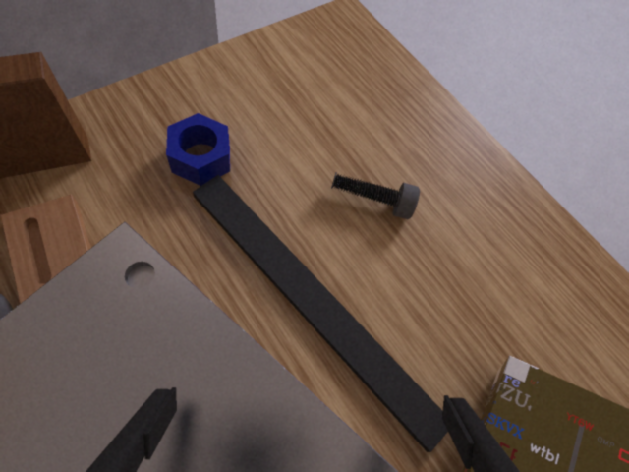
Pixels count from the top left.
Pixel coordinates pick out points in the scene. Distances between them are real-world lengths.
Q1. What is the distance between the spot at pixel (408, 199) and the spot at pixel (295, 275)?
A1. 8.7 cm

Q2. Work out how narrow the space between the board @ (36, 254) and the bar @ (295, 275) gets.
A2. 6.7 cm

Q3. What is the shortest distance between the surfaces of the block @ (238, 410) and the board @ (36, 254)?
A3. 2.1 cm

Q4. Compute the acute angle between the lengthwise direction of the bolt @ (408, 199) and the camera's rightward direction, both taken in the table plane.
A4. 15 degrees

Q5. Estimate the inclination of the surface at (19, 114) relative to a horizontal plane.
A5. 90 degrees

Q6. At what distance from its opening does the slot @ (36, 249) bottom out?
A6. 0.6 cm

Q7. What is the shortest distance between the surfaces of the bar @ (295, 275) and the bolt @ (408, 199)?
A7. 4.9 cm

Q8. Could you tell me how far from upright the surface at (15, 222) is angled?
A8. 90 degrees

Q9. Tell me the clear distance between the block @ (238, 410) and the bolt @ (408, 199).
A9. 11.6 cm

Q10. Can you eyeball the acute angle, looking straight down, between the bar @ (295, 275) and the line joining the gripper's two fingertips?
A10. 45 degrees

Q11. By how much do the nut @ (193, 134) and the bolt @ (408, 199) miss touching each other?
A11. 6.9 cm

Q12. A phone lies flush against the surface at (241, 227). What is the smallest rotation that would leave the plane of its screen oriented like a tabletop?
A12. 0 degrees

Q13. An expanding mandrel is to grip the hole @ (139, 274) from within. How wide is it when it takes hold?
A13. 1.2 cm

